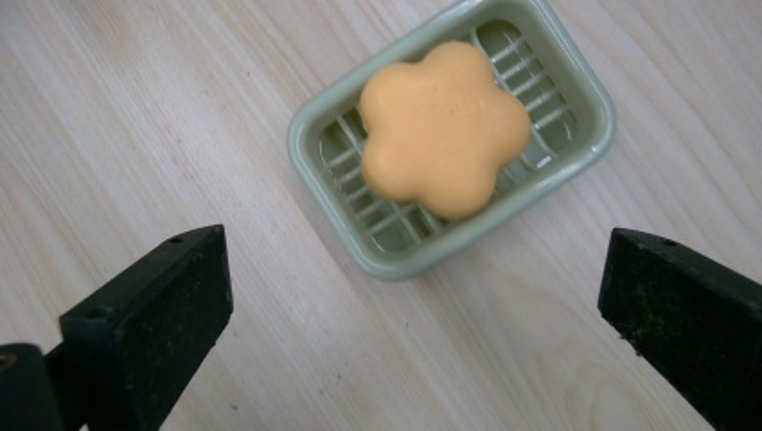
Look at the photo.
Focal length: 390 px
> On the image's horizontal axis, does the orange flower soap fall left or right of the green soap dish at (575, 157)?
Left
> Check this for me: is the orange flower soap wider than 2.5 cm? Write 1 for yes and 0 for no.
1
